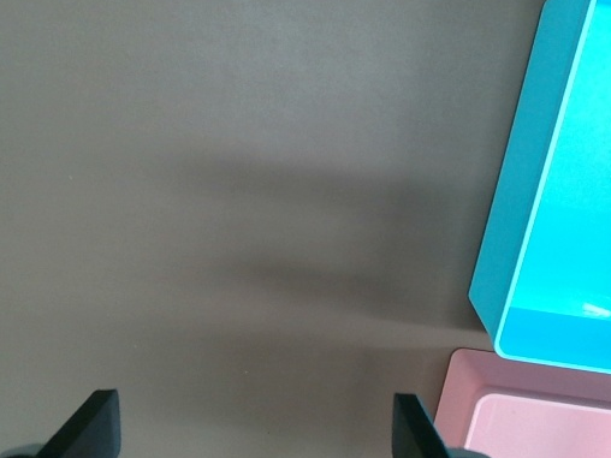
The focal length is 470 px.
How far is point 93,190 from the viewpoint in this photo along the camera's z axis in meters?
0.47

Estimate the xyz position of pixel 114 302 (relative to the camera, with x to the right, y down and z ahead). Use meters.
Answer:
(-0.208, 0.080, 0.499)

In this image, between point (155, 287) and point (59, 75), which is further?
point (155, 287)

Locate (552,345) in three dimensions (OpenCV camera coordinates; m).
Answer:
(0.228, 0.108, 0.432)

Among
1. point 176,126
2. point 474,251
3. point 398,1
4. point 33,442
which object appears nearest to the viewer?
point 398,1

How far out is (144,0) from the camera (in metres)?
0.42

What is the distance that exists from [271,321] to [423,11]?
1.117ft

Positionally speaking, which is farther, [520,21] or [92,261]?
[92,261]

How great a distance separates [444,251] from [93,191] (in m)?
0.36

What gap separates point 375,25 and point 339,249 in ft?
0.71

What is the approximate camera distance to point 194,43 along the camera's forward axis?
0.43 m

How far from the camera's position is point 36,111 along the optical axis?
1.468 ft

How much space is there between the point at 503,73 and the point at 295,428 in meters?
0.44

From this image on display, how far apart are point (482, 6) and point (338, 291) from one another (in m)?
0.30

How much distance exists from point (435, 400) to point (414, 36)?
389 mm

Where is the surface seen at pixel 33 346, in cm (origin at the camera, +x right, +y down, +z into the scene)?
(-30.9, 13.4, 51.4)

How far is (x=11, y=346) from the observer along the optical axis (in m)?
0.51

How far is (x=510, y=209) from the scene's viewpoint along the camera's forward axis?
1.368 ft

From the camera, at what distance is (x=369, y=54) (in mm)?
434

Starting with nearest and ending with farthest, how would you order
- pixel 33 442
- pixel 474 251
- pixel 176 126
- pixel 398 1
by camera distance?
pixel 398 1, pixel 176 126, pixel 474 251, pixel 33 442

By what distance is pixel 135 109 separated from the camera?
0.45 m

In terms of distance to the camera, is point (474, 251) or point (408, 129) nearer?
point (408, 129)

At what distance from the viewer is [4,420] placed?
1.768ft
